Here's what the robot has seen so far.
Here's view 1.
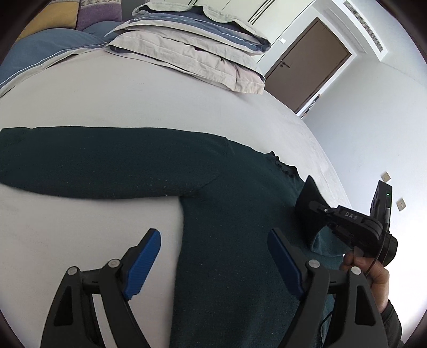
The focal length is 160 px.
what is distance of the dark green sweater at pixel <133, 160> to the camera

192 mm.

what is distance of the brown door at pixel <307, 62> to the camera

1834 mm.

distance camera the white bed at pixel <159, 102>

320 mm.

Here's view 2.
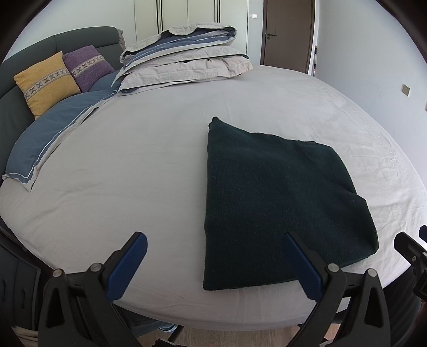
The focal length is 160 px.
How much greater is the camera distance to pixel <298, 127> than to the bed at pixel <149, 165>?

92 mm.

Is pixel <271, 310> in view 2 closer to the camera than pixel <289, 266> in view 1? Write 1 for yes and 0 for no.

0

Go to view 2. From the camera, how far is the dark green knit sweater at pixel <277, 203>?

179 mm.

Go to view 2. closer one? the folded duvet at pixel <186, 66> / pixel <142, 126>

Pixel <142, 126>.

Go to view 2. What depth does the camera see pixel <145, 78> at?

619 mm.

